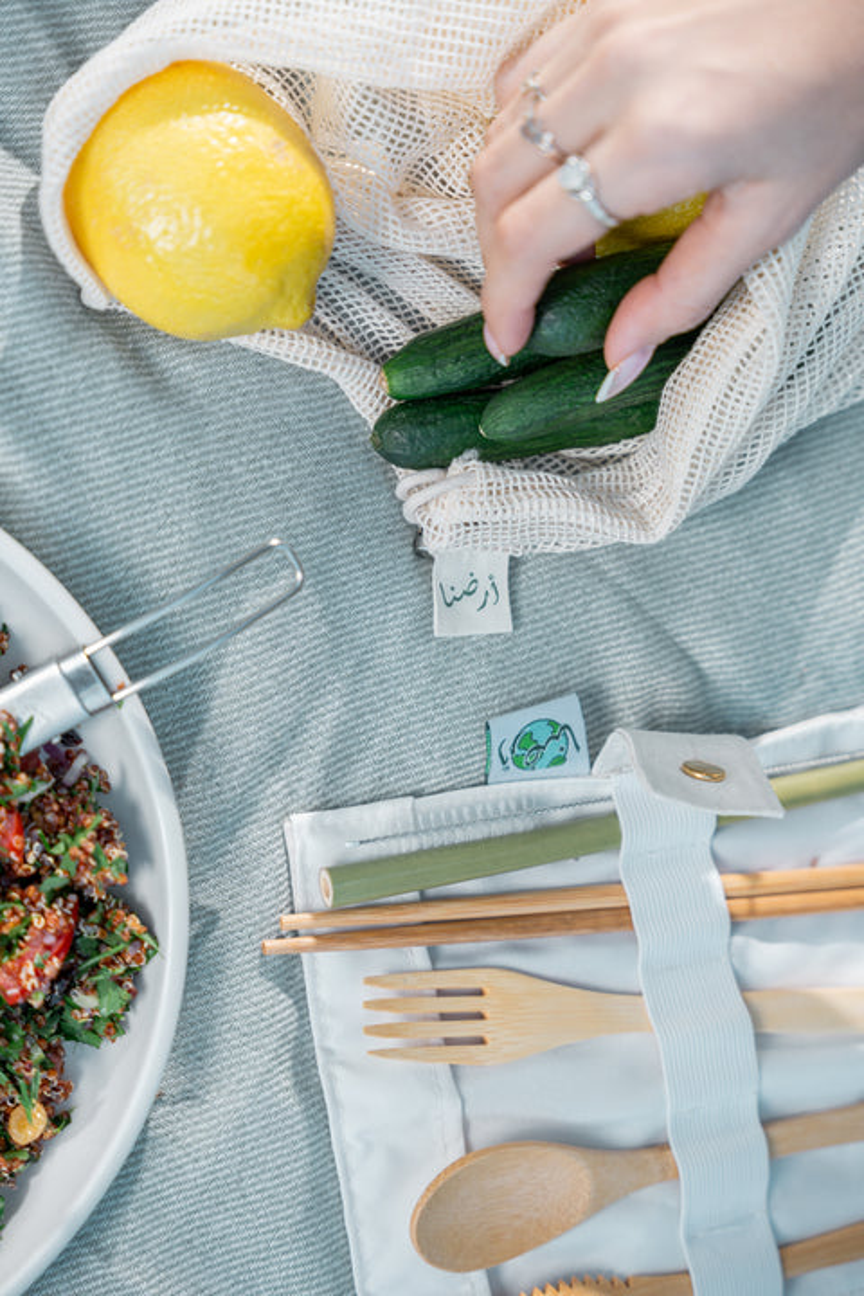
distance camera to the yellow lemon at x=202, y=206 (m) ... 0.444
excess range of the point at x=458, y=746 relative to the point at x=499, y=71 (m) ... 0.112
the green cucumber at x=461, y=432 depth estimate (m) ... 0.516
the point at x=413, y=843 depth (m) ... 0.576
